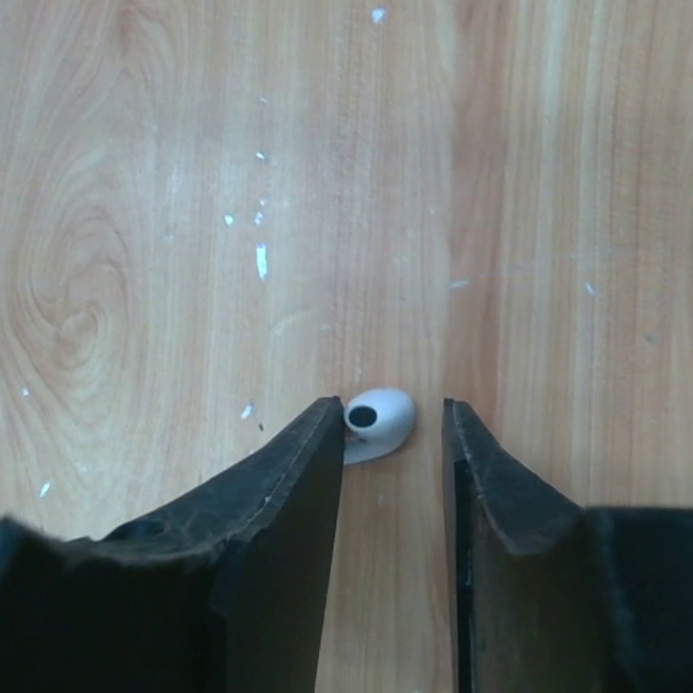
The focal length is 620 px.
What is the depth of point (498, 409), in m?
0.156
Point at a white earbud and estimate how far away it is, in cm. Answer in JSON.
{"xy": [380, 412], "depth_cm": 14.9}
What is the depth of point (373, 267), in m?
0.157
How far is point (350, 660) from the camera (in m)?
0.154
